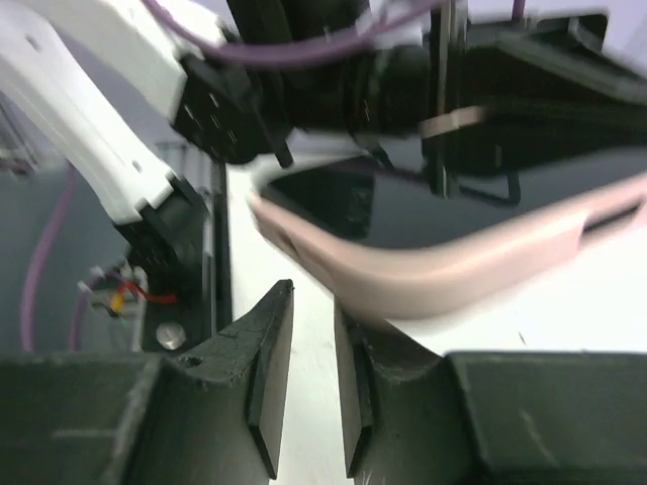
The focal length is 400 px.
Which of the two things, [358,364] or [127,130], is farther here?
[127,130]

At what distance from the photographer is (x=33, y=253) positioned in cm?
52.7

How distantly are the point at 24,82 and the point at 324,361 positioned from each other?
377 millimetres

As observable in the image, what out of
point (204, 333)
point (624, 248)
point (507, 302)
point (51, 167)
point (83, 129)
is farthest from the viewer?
point (51, 167)

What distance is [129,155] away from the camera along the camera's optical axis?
369 mm

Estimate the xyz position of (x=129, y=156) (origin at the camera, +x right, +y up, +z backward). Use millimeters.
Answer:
(-179, 79, -369)

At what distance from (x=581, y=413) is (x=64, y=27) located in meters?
0.324

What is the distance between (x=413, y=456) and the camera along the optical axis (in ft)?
0.164

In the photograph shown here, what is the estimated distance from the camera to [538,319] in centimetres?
49.4

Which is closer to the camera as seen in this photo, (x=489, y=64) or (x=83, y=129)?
(x=489, y=64)

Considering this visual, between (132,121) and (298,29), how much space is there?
55.6 centimetres

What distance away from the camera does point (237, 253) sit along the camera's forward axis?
544mm

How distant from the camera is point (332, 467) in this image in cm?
37.8

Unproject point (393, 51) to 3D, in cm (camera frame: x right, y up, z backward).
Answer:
(3.4, 8.9, -18.5)

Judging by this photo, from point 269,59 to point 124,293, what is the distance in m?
0.379

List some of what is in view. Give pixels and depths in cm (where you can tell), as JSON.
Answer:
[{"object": "dark screen", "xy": [425, 207]}, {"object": "pink case", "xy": [455, 268], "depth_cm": 6.4}]

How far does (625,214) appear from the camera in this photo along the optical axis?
7.7 cm

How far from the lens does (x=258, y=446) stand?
0.243 ft
